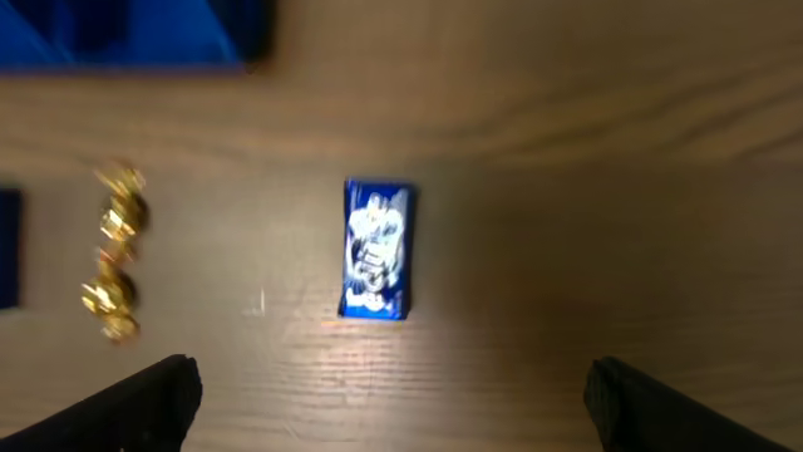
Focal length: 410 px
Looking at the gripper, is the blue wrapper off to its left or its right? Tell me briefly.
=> Left for the blue wrapper.
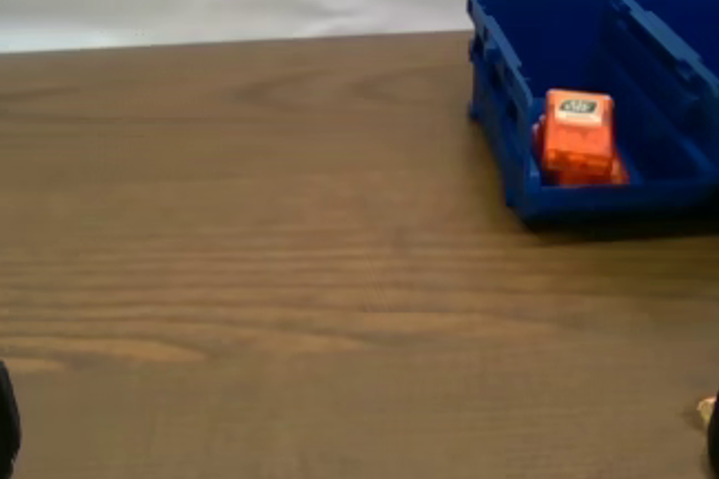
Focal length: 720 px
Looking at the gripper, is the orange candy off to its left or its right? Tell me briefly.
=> Right for the orange candy.
